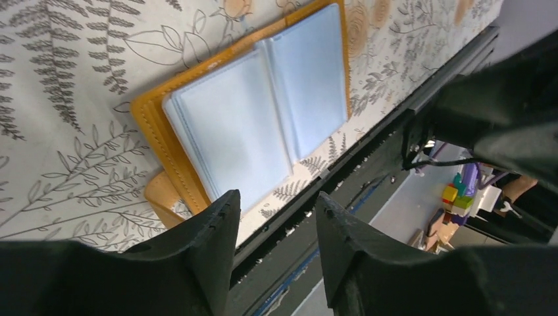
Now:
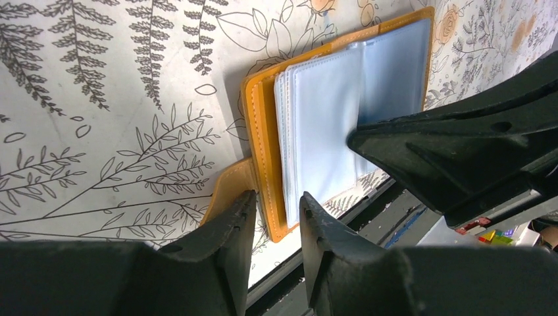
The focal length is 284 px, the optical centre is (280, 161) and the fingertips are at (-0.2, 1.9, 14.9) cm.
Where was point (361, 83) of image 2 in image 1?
[277, 81]
